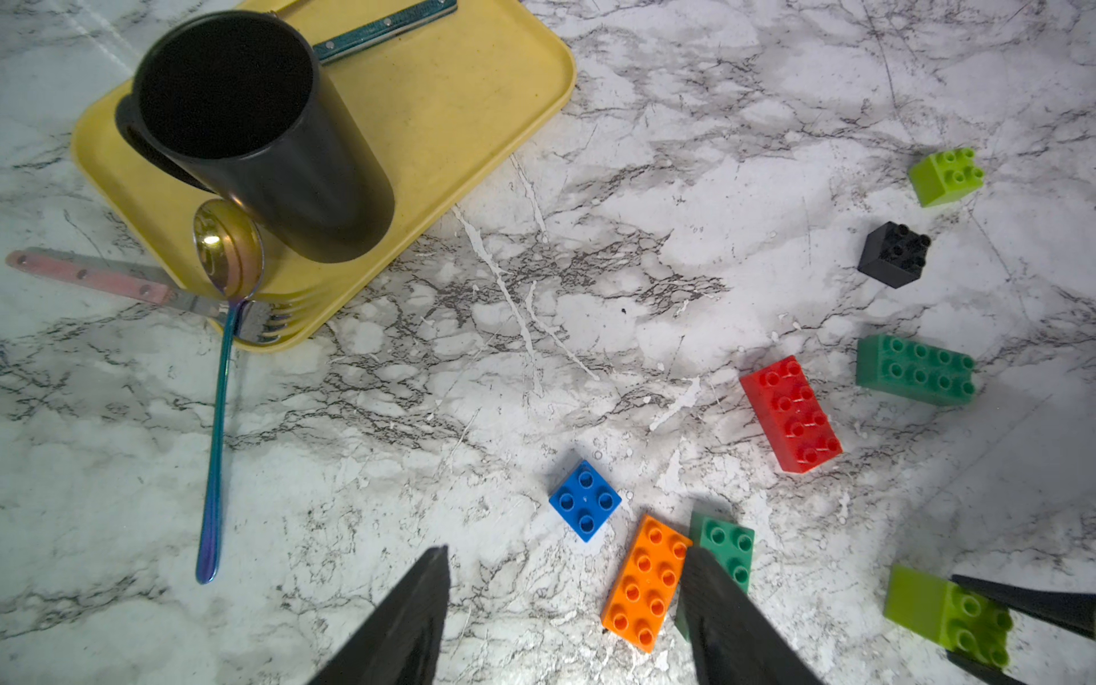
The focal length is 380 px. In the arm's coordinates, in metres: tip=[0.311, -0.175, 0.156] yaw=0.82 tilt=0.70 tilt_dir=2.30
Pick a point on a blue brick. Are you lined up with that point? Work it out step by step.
Blue brick: pixel (584, 500)
Spot straight below the gripper: (542, 493)
Gap right in the image ~ 0.023 m
Gap up in the image ~ -0.002 m
Image right, in the arm's axes = (cos(yaw), sin(yaw)) = (cos(0.82), sin(0.82)) = (0.682, 0.731)
Image up, in the arm's axes = (-sin(yaw), cos(yaw)) = (-0.731, 0.682)
Move = gap right * image right + gap up * image up = 0.023 * (0.682, 0.731) + (-0.002) * (-0.731, 0.682) = (0.017, 0.015) m
Goal = tip + move = (0.311, -0.175) + (0.017, 0.015) = (0.328, -0.160) m
Length of the move = sqrt(0.017**2 + 0.015**2) = 0.023 m
Lined up (within 0.02 m)? 0.023 >= 0.02, so no
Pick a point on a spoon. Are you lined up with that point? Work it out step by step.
Spoon: pixel (226, 232)
Spot straight below the gripper: (542, 493)
Gap right in the image ~ -0.184 m
Gap up in the image ~ 0.139 m
Image right, in the arm's axes = (cos(yaw), sin(yaw)) = (cos(0.82), sin(0.82)) = (0.682, 0.731)
Image up, in the arm's axes = (-sin(yaw), cos(yaw)) = (-0.731, 0.682)
Move = gap right * image right + gap up * image up = -0.184 * (0.682, 0.731) + 0.139 * (-0.731, 0.682) = (-0.227, -0.040) m
Goal = tip + move = (0.311, -0.175) + (-0.227, -0.040) = (0.084, -0.215) m
Length of the move = sqrt((-0.227)**2 + (-0.040)**2) = 0.230 m
Lined up (within 0.02 m)? 0.230 >= 0.02, so no
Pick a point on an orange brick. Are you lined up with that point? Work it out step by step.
Orange brick: pixel (645, 588)
Spot straight below the gripper: (542, 493)
Gap right in the image ~ 0.058 m
Gap up in the image ~ -0.048 m
Image right, in the arm's axes = (cos(yaw), sin(yaw)) = (cos(0.82), sin(0.82)) = (0.682, 0.731)
Image up, in the arm's axes = (-sin(yaw), cos(yaw)) = (-0.731, 0.682)
Move = gap right * image right + gap up * image up = 0.058 * (0.682, 0.731) + (-0.048) * (-0.731, 0.682) = (0.075, 0.010) m
Goal = tip + move = (0.311, -0.175) + (0.075, 0.010) = (0.386, -0.165) m
Length of the move = sqrt(0.075**2 + 0.010**2) = 0.076 m
Lined up (within 0.02 m)? 0.076 >= 0.02, so no
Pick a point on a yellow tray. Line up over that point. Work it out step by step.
Yellow tray: pixel (451, 93)
Spot straight below the gripper: (542, 493)
Gap right in the image ~ -0.070 m
Gap up in the image ~ 0.261 m
Image right, in the arm's axes = (cos(yaw), sin(yaw)) = (cos(0.82), sin(0.82)) = (0.682, 0.731)
Image up, in the arm's axes = (-sin(yaw), cos(yaw)) = (-0.731, 0.682)
Move = gap right * image right + gap up * image up = -0.070 * (0.682, 0.731) + 0.261 * (-0.731, 0.682) = (-0.239, 0.127) m
Goal = tip + move = (0.311, -0.175) + (-0.239, 0.127) = (0.072, -0.048) m
Length of the move = sqrt((-0.239)**2 + 0.127**2) = 0.271 m
Lined up before the move (within 0.02 m)? 0.271 >= 0.02, so no
